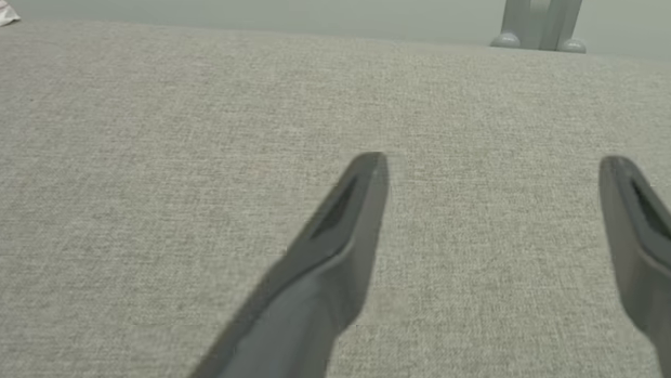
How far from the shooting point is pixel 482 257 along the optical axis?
200 mm

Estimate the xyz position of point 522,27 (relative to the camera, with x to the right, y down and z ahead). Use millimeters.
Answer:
(232, -205, 625)

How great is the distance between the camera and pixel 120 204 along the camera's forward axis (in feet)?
0.757

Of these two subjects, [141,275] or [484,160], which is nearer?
[141,275]

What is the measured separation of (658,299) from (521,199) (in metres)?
0.156

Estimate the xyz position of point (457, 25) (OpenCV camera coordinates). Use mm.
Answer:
(147, -203, 629)

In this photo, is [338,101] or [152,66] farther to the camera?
[152,66]

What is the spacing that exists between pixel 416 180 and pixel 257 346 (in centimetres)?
16.9

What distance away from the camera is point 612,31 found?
1.991 ft

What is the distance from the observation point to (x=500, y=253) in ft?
0.655

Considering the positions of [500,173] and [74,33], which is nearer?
[500,173]

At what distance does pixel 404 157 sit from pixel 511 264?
0.075m

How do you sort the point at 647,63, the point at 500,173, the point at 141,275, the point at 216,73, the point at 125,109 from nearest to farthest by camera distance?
the point at 141,275 < the point at 500,173 < the point at 125,109 < the point at 216,73 < the point at 647,63

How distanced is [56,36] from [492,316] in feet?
1.025

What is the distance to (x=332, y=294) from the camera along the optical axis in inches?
3.26

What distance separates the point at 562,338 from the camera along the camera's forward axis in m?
0.172

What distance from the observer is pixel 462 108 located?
278 millimetres

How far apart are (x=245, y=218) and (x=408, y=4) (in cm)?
47.3

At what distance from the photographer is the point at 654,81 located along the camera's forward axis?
312mm

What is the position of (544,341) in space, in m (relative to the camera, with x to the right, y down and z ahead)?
(0.070, 0.053, 0.172)

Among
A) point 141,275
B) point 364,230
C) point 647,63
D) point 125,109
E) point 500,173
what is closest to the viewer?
point 364,230

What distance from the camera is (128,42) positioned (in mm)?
348

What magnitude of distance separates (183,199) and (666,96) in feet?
0.906
